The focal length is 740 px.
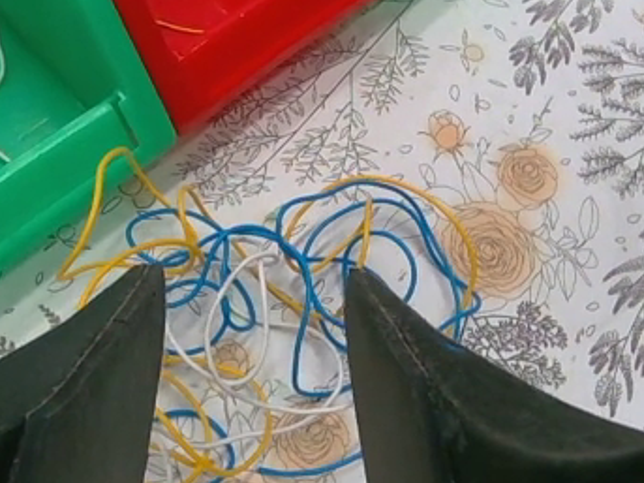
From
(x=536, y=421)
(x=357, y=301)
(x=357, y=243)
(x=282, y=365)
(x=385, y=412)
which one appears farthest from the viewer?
(x=357, y=243)

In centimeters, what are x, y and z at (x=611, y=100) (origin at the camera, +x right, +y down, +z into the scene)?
(13.3, -6.5, 34.8)

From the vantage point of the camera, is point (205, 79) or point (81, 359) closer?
point (81, 359)

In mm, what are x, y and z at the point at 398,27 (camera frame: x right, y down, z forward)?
(36, -100, 343)

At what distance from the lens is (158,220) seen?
286mm

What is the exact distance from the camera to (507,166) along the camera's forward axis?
1.063ft

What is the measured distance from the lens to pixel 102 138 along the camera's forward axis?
249 millimetres

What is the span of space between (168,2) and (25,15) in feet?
0.23

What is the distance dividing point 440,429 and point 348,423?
19.7 centimetres

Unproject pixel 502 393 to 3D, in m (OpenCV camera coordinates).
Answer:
(0.021, 0.017, 0.088)

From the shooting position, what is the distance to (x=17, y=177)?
234mm

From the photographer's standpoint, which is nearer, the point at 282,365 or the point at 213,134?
the point at 282,365

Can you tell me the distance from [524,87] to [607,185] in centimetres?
5.7

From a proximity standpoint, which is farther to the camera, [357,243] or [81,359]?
[357,243]

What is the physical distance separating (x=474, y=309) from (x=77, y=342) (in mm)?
211

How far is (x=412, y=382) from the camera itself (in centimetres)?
9.1

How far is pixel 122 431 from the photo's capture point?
0.11 metres

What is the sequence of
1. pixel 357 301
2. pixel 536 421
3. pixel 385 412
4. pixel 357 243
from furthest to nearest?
pixel 357 243 → pixel 357 301 → pixel 385 412 → pixel 536 421

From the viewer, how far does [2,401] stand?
79mm

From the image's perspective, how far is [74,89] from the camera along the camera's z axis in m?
0.29

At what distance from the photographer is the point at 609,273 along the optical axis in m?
0.31

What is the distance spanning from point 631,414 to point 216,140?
0.19 metres

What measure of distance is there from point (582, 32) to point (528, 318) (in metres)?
0.15
